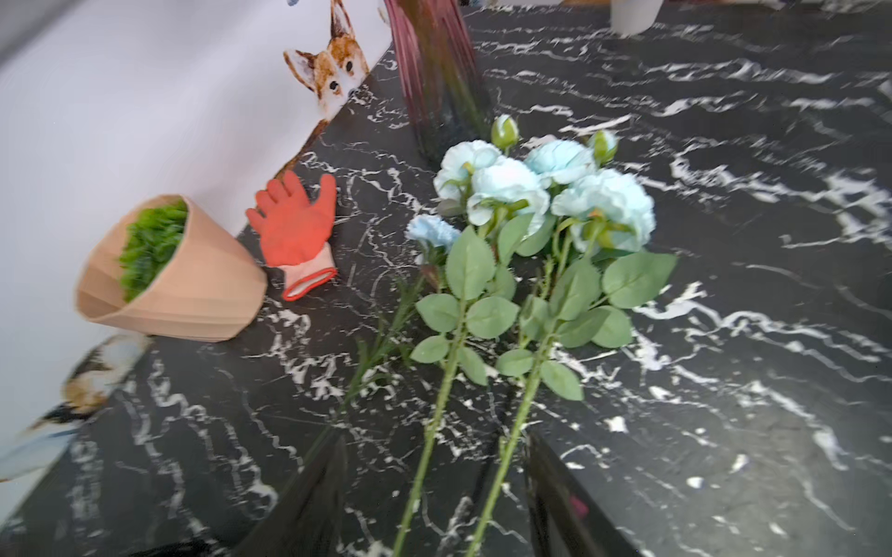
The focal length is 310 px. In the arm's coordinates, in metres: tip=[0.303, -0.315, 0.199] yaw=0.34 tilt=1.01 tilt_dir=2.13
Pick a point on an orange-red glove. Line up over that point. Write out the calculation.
Orange-red glove: pixel (292, 225)
Spot straight below the gripper: (509, 452)
Error right in the picture ≈ -0.245 m
Error up in the picture ≈ 0.240 m
Picture right, in the arm's axes = (cos(yaw), sin(yaw)) = (cos(0.34), sin(0.34)) = (0.943, 0.333)
Picture up, in the arm's axes = (-sin(yaw), cos(yaw)) = (-0.333, 0.943)
Move = error right · picture right + error up · picture up = -0.245 · (0.943, 0.333) + 0.240 · (-0.333, 0.943) = (-0.311, 0.145) m
Goal = tip + move = (0.303, -0.315) + (-0.311, 0.145) = (-0.008, -0.170) m
Distance to move = √((-0.311)² + 0.145²) = 0.343 m
Lined up already (within 0.02 m)? 0.343 ≥ 0.02, so no
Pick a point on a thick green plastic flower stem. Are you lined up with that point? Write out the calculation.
Thick green plastic flower stem: pixel (453, 356)
Spot straight below the gripper: (509, 452)
Error right in the picture ≈ -0.035 m
Error up in the picture ≈ 0.064 m
Picture right, in the arm's axes = (cos(yaw), sin(yaw)) = (cos(0.34), sin(0.34)) = (0.943, 0.333)
Picture up, in the arm's axes = (-sin(yaw), cos(yaw)) = (-0.333, 0.943)
Move = error right · picture right + error up · picture up = -0.035 · (0.943, 0.333) + 0.064 · (-0.333, 0.943) = (-0.054, 0.049) m
Goal = tip + move = (0.303, -0.315) + (-0.054, 0.049) = (0.249, -0.266) m
Distance to move = √((-0.054)² + 0.049²) = 0.073 m
Lined up (within 0.02 m)? 0.073 ≥ 0.02, so no
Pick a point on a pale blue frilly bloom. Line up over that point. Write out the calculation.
Pale blue frilly bloom: pixel (611, 192)
Spot straight below the gripper: (509, 452)
Error right in the picture ≈ 0.101 m
Error up in the picture ≈ 0.162 m
Picture right, in the arm's axes = (cos(yaw), sin(yaw)) = (cos(0.34), sin(0.34)) = (0.943, 0.333)
Picture up, in the arm's axes = (-sin(yaw), cos(yaw)) = (-0.333, 0.943)
Move = error right · picture right + error up · picture up = 0.101 · (0.943, 0.333) + 0.162 · (-0.333, 0.943) = (0.041, 0.186) m
Goal = tip + move = (0.303, -0.315) + (0.041, 0.186) = (0.344, -0.129) m
Distance to move = √(0.041² + 0.186²) = 0.190 m
Lined up already (within 0.02 m)? 0.190 ≥ 0.02, so no
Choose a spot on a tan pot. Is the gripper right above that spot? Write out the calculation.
Tan pot: pixel (202, 298)
Spot straight below the gripper: (509, 452)
Error right in the picture ≈ -0.278 m
Error up in the picture ≈ 0.127 m
Picture right, in the arm's axes = (cos(yaw), sin(yaw)) = (cos(0.34), sin(0.34)) = (0.943, 0.333)
Picture up, in the arm's axes = (-sin(yaw), cos(yaw)) = (-0.333, 0.943)
Move = error right · picture right + error up · picture up = -0.278 · (0.943, 0.333) + 0.127 · (-0.333, 0.943) = (-0.304, 0.027) m
Goal = tip + move = (0.303, -0.315) + (-0.304, 0.027) = (-0.001, -0.288) m
Distance to move = √((-0.304)² + 0.027²) = 0.305 m
Lined up (within 0.02 m)? 0.305 ≥ 0.02, so no
